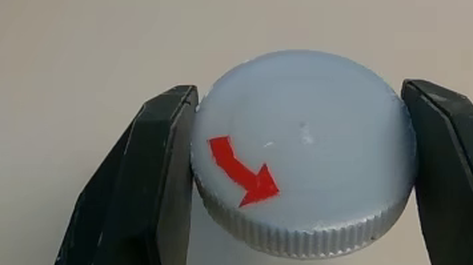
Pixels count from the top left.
distance from camera to the cap: 111 millimeters.
required jaw opening for the cap: 48 millimeters.
